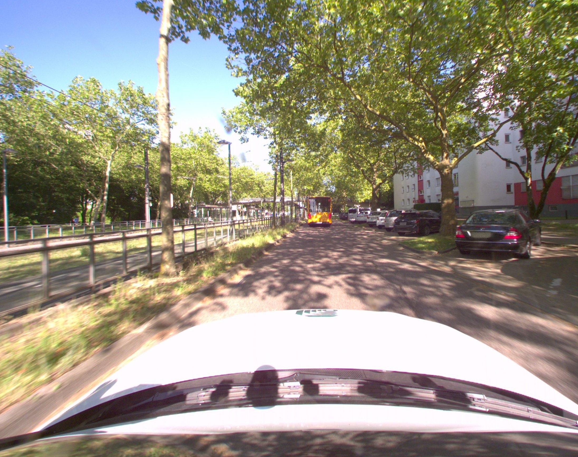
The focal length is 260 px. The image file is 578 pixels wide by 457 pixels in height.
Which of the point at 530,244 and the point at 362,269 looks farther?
the point at 530,244

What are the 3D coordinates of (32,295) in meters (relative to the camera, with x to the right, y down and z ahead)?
(-3.95, 1.00, 4.49)

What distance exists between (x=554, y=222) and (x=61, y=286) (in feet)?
74.0

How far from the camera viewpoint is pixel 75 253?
39.2 feet

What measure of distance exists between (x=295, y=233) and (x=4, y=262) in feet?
44.2

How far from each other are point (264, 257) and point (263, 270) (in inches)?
83.6

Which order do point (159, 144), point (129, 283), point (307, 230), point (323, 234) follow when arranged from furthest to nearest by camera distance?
1. point (307, 230)
2. point (323, 234)
3. point (159, 144)
4. point (129, 283)

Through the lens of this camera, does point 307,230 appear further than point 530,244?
Yes

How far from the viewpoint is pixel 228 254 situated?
27.7 ft

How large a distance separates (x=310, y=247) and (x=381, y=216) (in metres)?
12.1

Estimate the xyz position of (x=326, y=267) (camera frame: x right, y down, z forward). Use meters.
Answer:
(1.05, 1.05, 7.01)

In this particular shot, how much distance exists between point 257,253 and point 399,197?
54512 millimetres

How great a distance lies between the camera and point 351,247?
1075 centimetres

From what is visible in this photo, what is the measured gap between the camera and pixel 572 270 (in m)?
5.20

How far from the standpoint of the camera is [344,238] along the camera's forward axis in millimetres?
14692

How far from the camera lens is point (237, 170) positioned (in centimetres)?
4283

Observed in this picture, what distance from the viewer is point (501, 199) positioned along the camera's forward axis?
84.5ft

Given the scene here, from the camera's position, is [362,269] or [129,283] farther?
[362,269]

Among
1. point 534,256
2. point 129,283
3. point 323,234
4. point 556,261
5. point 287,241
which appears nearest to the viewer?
point 129,283

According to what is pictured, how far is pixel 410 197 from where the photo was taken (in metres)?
50.6

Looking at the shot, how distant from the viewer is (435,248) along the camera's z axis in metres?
8.65

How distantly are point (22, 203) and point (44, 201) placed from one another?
8.66 feet

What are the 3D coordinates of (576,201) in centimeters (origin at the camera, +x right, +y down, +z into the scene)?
(2495, -225, 1978)
